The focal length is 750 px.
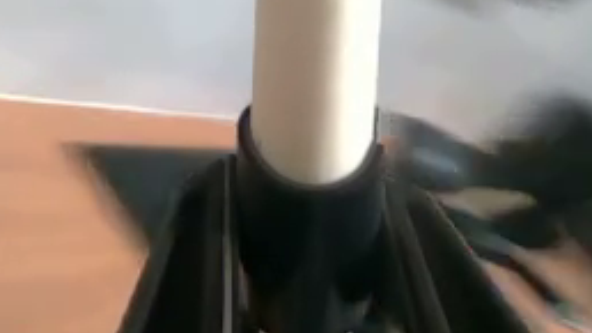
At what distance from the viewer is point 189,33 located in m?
0.895

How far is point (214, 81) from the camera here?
0.999 m

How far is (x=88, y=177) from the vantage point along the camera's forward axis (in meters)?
0.762

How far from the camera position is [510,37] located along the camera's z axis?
1.259 meters

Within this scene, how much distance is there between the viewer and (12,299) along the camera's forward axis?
56.8 cm

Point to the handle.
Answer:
(317, 12)

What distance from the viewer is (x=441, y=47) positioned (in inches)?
46.85
